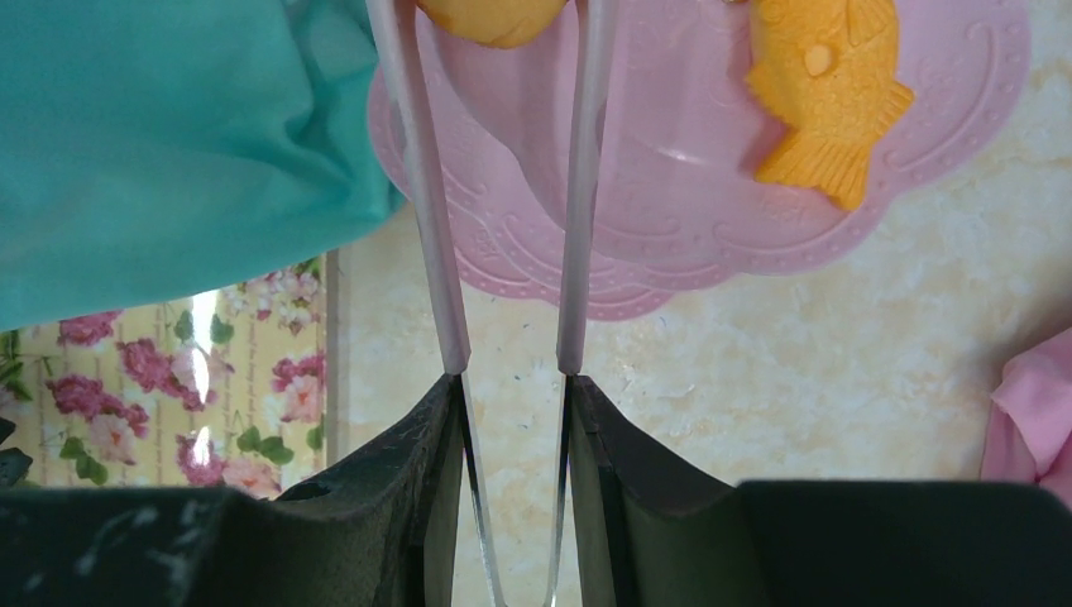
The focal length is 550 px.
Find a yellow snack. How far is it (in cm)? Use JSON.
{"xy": [501, 24], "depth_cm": 11.2}
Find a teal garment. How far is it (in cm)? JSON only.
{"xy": [191, 173], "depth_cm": 23.0}
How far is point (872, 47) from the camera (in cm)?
12.8
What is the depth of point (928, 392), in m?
0.38
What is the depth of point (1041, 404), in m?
0.34
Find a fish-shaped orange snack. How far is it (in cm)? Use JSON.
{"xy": [824, 82], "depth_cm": 13.1}
